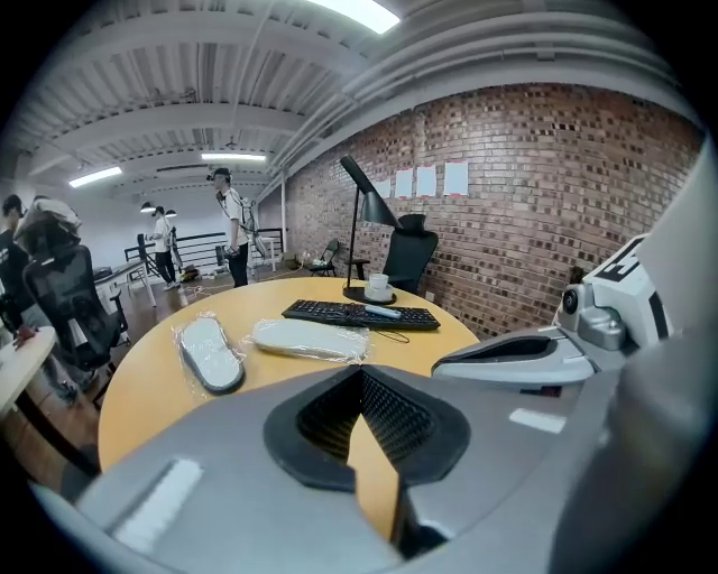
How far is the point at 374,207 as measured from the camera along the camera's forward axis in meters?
0.534

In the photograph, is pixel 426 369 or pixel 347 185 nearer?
pixel 426 369

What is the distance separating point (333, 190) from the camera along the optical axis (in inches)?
103.38

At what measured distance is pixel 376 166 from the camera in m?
1.860

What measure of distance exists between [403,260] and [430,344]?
3.545ft

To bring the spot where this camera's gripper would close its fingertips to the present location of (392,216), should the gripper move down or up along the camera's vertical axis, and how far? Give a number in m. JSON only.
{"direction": "up", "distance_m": 0.283}

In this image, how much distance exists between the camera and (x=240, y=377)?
25.8 centimetres

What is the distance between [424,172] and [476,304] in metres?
1.359

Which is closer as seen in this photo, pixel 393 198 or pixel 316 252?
pixel 393 198

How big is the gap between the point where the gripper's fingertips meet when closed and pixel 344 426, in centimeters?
4.4

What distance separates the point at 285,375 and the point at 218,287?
11.756ft

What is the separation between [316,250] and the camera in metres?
3.431

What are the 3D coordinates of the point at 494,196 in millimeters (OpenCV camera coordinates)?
(1082, -700, 1039)

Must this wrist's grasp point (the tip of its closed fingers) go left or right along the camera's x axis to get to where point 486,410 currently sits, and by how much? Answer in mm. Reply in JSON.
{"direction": "right", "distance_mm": 38}

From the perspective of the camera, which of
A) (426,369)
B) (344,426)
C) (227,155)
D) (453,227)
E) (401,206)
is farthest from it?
(227,155)

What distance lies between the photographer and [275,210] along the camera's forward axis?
4.632m

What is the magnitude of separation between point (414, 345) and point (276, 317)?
409 millimetres

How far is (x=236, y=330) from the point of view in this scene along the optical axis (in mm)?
412

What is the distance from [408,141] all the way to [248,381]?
222.3 centimetres

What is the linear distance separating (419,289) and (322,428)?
72.62 inches

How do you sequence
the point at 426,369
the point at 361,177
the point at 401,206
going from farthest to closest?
the point at 401,206
the point at 361,177
the point at 426,369

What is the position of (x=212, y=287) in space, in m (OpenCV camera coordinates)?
(-2.846, 0.058, 2.718)

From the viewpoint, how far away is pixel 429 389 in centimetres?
6.6

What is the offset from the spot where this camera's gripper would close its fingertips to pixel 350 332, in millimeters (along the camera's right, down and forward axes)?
(-26, 64, 296)

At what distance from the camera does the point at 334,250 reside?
260.9 cm

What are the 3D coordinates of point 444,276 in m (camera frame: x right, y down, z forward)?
(0.837, -0.080, 1.526)

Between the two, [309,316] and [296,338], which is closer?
[296,338]
